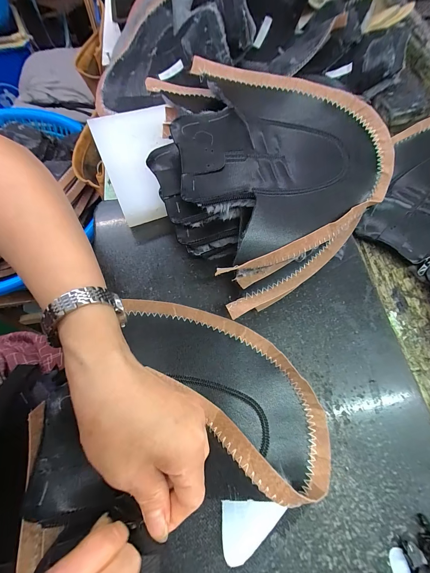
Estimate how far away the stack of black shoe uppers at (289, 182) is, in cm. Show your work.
Endpoints: (235, 68), (235, 318)
Physical span: about 28.2 cm
Span in pixels = 318 - 68 = 250 px
Focal length: about 250 px
Depth = focal length * physical span / span in pixels = 250 * 28.2 / 250 = 28.2 cm
